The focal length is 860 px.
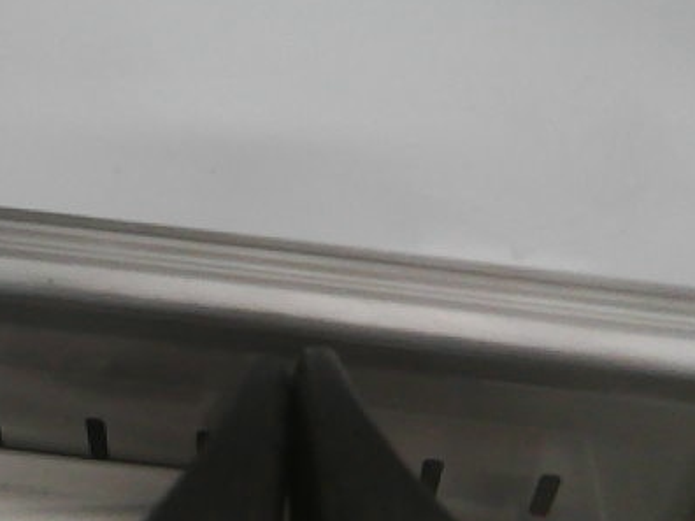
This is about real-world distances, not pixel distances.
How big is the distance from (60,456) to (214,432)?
0.249 meters

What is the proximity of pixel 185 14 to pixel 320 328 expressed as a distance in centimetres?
7.9

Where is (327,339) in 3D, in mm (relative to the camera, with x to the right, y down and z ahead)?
(-5, 18, 198)

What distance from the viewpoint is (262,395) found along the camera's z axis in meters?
0.100

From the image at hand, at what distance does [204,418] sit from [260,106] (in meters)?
0.135

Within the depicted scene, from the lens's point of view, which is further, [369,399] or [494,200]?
[369,399]

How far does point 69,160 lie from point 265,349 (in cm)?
6.4

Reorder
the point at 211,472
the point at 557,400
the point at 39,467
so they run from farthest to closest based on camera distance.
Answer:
the point at 39,467 → the point at 557,400 → the point at 211,472

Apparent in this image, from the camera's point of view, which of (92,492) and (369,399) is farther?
(92,492)

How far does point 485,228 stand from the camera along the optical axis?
195 millimetres

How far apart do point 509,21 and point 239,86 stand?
0.064 m

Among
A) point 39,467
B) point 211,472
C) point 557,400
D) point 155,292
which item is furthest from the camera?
point 39,467

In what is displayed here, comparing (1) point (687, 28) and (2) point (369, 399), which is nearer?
(1) point (687, 28)

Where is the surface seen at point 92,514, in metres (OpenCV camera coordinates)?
(-0.092, 0.091, 0.315)

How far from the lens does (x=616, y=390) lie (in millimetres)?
206

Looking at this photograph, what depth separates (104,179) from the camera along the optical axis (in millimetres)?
196

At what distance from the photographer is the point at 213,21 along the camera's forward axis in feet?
0.643

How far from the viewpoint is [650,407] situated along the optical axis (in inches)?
8.42

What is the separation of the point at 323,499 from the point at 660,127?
14.4 cm

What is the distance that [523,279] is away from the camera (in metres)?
0.195

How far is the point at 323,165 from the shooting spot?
19.6cm

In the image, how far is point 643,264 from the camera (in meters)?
0.195

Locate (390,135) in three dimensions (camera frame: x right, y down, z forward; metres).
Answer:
(0.010, -0.029, 0.196)
